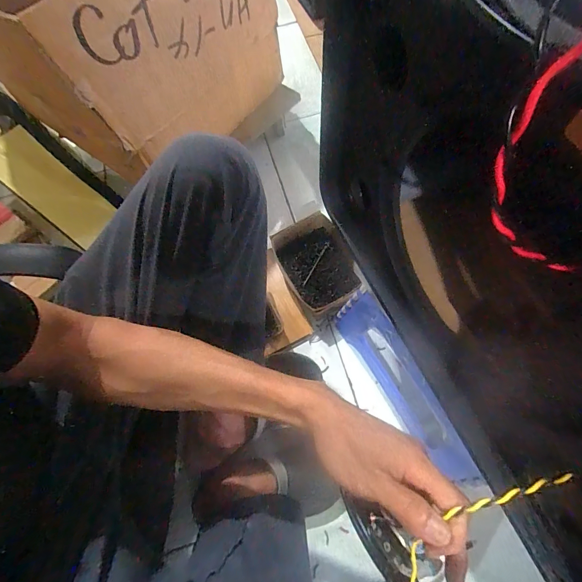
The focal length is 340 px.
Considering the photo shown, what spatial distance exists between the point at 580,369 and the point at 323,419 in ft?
0.693

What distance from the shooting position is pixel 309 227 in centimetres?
70.3

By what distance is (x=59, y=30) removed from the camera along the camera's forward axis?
42.2cm

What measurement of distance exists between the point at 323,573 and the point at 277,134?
0.856 meters

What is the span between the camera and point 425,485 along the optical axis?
9.74 inches

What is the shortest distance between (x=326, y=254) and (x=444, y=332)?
404 millimetres

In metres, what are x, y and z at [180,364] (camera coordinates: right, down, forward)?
(-0.098, 0.064, 0.327)

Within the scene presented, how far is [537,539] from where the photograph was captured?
9.77 inches

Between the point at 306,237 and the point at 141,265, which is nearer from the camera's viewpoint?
the point at 141,265

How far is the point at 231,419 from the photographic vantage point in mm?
521

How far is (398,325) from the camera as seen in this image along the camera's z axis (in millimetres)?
337

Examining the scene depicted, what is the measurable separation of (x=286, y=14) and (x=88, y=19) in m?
0.928

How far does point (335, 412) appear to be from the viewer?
29.0 centimetres

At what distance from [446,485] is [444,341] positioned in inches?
4.72

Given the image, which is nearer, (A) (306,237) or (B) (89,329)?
(B) (89,329)

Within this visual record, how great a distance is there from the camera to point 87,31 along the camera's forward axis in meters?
0.443

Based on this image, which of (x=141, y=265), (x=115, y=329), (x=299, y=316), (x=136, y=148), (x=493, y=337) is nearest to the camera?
(x=493, y=337)

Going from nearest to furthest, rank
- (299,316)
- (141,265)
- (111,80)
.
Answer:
(141,265), (111,80), (299,316)

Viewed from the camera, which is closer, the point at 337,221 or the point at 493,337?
the point at 493,337

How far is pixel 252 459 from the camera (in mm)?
549

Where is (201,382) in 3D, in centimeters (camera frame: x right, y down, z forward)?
(-7.9, 8.0, 32.3)

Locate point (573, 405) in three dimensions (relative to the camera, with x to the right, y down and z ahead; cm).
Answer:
(22.4, 9.0, 26.3)

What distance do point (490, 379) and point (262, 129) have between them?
2.407 ft
